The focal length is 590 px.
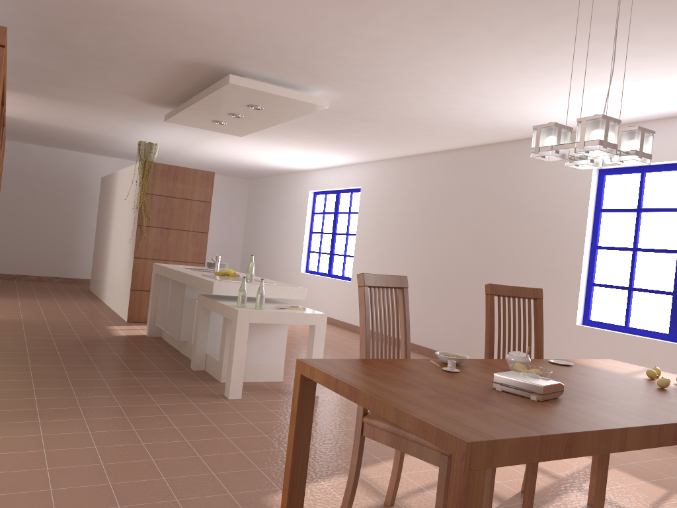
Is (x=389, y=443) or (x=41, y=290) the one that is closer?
(x=389, y=443)

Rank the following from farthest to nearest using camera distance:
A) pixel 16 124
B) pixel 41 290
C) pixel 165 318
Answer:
pixel 41 290 → pixel 16 124 → pixel 165 318

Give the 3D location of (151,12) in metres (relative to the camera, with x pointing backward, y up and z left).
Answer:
(-3.66, 1.51, 1.17)

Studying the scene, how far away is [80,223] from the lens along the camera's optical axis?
11220 millimetres

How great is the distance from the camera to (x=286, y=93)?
4.82m

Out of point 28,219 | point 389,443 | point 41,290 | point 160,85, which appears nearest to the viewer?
point 389,443

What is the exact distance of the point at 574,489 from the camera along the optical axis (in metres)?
3.15

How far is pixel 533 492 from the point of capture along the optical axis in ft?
8.11

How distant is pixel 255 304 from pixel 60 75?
3.04 metres

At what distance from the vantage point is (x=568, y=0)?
9.53ft

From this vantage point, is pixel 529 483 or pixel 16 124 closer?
pixel 529 483

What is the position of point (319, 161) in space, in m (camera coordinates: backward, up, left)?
(-9.10, 1.43, 0.29)

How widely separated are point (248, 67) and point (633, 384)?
3549 millimetres

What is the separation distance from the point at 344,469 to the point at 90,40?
11.6 feet

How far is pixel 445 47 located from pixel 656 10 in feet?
4.00

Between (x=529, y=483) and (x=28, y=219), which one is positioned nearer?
(x=529, y=483)

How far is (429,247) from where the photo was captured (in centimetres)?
724

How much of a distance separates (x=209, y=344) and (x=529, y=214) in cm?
337

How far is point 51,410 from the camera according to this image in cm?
355

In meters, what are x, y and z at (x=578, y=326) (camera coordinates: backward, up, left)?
(-5.30, -0.65, -2.17)

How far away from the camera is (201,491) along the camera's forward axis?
8.67 feet

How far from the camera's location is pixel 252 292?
4771mm

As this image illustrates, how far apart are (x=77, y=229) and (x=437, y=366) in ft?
34.3
